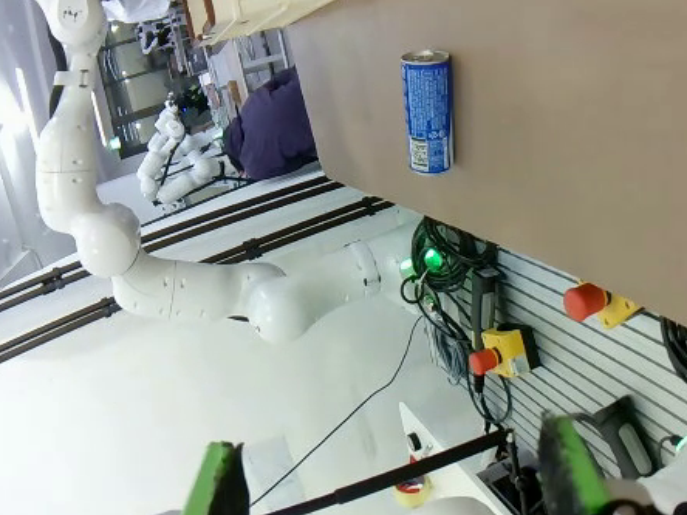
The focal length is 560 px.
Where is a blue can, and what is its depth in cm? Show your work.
Position in the image: (426, 113)
Edges: (406, 112), (452, 112)
Apparent size = 452 - 406 = 46 px
Physical size ~ 5.1 cm
Depth = focal length * physical size / apparent size = 560 * 5.1 / 46 = 62.1 cm
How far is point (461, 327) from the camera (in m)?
1.082
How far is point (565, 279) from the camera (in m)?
0.752
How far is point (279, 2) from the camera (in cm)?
71.9
